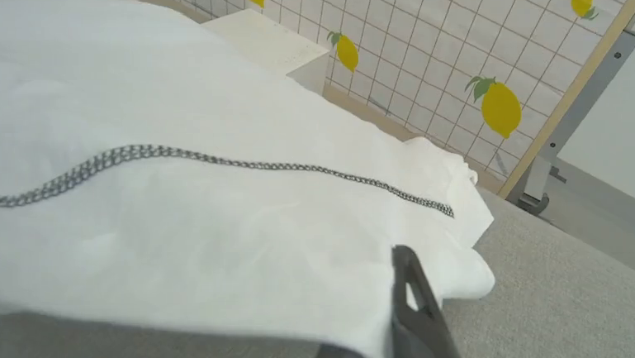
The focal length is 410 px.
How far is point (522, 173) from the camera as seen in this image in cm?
78.1

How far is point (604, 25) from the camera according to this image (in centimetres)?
58.7

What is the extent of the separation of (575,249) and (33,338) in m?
0.35

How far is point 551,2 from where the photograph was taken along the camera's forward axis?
617 millimetres

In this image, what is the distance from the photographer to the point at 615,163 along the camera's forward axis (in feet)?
2.67

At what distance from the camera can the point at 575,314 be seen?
0.791 ft

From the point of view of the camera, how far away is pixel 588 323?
0.781ft

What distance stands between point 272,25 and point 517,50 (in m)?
0.52

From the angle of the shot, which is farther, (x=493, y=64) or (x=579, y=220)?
(x=579, y=220)

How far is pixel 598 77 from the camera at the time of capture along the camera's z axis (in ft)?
2.44

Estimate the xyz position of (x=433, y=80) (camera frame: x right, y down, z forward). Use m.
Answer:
(0.228, -0.192, 0.799)

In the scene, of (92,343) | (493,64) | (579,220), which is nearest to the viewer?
(92,343)

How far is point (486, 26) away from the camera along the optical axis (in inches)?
27.20

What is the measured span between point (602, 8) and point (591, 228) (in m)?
0.51

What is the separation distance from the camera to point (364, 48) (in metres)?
0.85

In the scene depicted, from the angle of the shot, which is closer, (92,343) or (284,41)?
(92,343)

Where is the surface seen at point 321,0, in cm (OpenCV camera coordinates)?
(1.2, -35.5, 85.7)

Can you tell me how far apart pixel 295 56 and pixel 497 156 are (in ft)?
1.50

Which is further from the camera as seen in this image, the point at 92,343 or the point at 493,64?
the point at 493,64

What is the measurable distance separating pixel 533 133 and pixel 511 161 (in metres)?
0.08

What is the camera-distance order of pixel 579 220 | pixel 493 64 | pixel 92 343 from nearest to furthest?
pixel 92 343, pixel 493 64, pixel 579 220

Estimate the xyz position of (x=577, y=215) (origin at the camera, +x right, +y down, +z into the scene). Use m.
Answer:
(0.612, 0.083, 0.887)

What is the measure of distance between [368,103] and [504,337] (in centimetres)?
74.5
